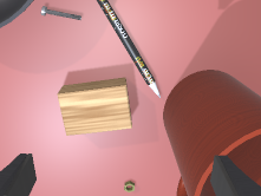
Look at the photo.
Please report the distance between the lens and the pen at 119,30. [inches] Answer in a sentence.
The depth of the pen at 119,30 is 8.4 inches.
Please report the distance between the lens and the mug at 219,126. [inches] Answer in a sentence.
The depth of the mug at 219,126 is 5.7 inches.
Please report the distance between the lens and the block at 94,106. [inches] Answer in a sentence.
The depth of the block at 94,106 is 8.4 inches.
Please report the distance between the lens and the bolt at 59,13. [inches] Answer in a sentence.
The depth of the bolt at 59,13 is 8.2 inches.
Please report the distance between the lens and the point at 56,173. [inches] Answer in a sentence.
The depth of the point at 56,173 is 10.3 inches.
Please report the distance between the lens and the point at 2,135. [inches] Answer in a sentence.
The depth of the point at 2,135 is 9.8 inches.
